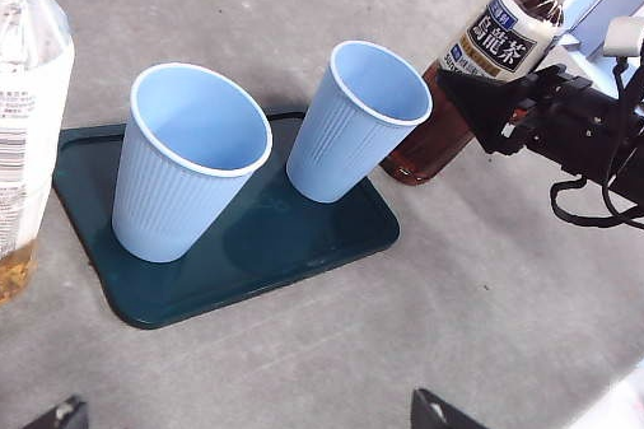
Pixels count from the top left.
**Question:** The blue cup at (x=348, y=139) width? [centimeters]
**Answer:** 7.0 centimeters, roughly.

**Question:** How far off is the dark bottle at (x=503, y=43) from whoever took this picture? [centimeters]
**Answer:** About 43.7 centimeters.

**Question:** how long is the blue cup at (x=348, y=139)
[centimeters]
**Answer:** I'd say 12.3 centimeters.

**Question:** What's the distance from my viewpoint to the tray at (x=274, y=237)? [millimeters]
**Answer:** 446 millimeters from the camera.

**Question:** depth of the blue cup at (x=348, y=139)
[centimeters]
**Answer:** It's roughly 42.0 centimeters from the lens.

